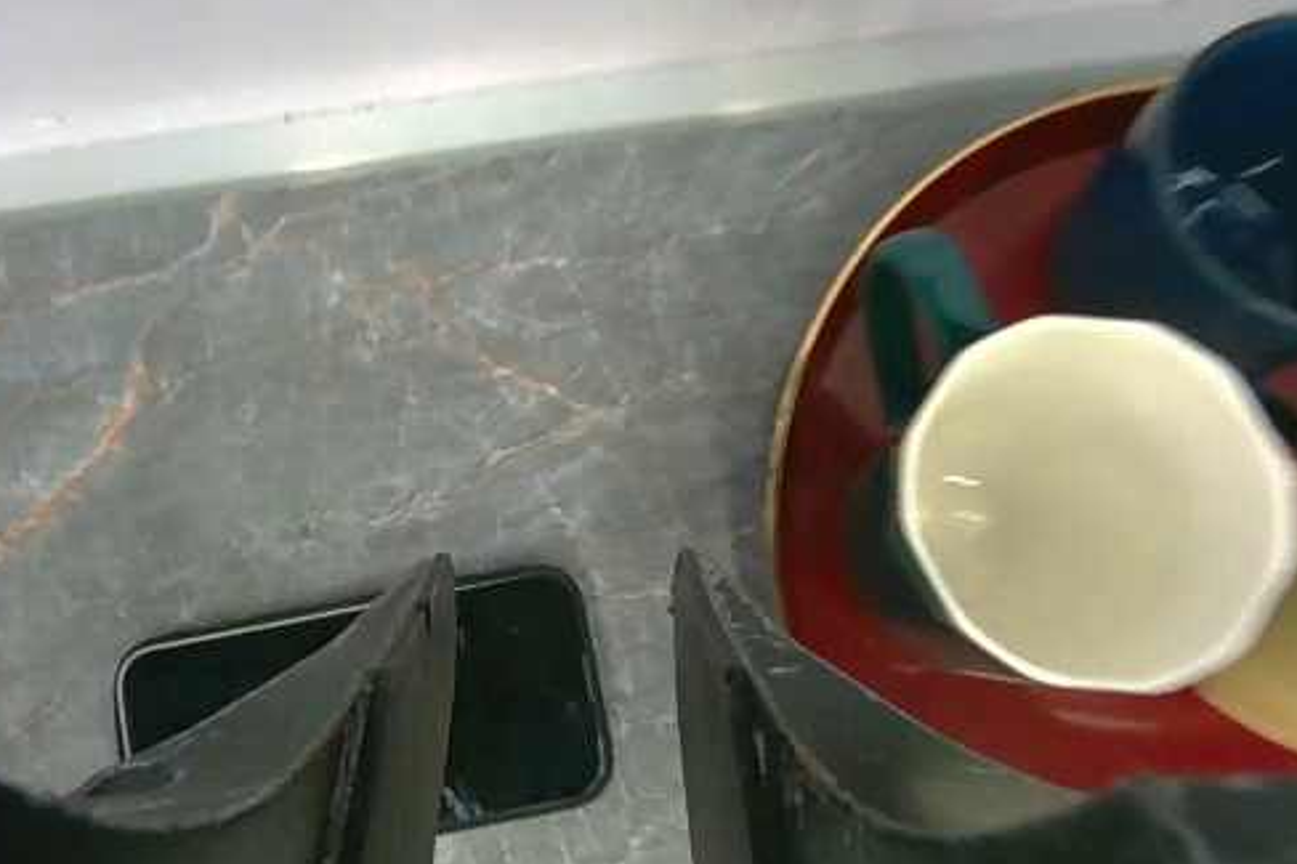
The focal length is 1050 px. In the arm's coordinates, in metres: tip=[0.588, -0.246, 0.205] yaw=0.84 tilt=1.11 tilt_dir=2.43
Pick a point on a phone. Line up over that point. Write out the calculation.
Phone: pixel (527, 732)
Spot straight below the gripper: (594, 641)
Gap right in the image ≈ -0.021 m
Gap up in the image ≈ -0.027 m
Image right, in the arm's axes = (cos(yaw), sin(yaw)) = (cos(0.84), sin(0.84)) = (0.667, 0.745)
Image up, in the arm's axes = (-sin(yaw), cos(yaw)) = (-0.745, 0.667)
Move = gap right * image right + gap up * image up = -0.021 * (0.667, 0.745) + (-0.027) * (-0.745, 0.667) = (0.006, -0.034) m
New position = tip + move = (0.588, -0.246) + (0.006, -0.034) = (0.594, -0.280) m
Length of the move = sqrt(0.006^2 + (-0.034)^2) = 0.035 m
Lined up before moving (within 0.02 m)? 0.035 >= 0.02, so no
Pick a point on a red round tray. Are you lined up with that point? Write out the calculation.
Red round tray: pixel (1000, 195)
Spot straight below the gripper: (594, 641)
Gap right in the image ≈ 0.138 m
Gap up in the image ≈ 0.148 m
Image right, in the arm's axes = (cos(yaw), sin(yaw)) = (cos(0.84), sin(0.84)) = (0.667, 0.745)
Image up, in the arm's axes = (-sin(yaw), cos(yaw)) = (-0.745, 0.667)
Move = gap right * image right + gap up * image up = 0.138 * (0.667, 0.745) + 0.148 * (-0.745, 0.667) = (-0.018, 0.202) m
New position = tip + move = (0.588, -0.246) + (-0.018, 0.202) = (0.570, -0.044) m
Length of the move = sqrt((-0.018)^2 + 0.202^2) = 0.203 m
Lined up (within 0.02 m)? 0.203 >= 0.02, so no
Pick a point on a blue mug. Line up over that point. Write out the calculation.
Blue mug: pixel (1242, 221)
Spot straight below the gripper: (594, 641)
Gap right in the image ≈ 0.209 m
Gap up in the image ≈ 0.131 m
Image right, in the arm's axes = (cos(yaw), sin(yaw)) = (cos(0.84), sin(0.84)) = (0.667, 0.745)
Image up, in the arm's axes = (-sin(yaw), cos(yaw)) = (-0.745, 0.667)
Move = gap right * image right + gap up * image up = 0.209 * (0.667, 0.745) + 0.131 * (-0.745, 0.667) = (0.042, 0.243) m
New position = tip + move = (0.588, -0.246) + (0.042, 0.243) = (0.630, -0.003) m
Length of the move = sqrt(0.042^2 + 0.243^2) = 0.247 m
Lined up before moving (within 0.02 m)? 0.247 >= 0.02, so no
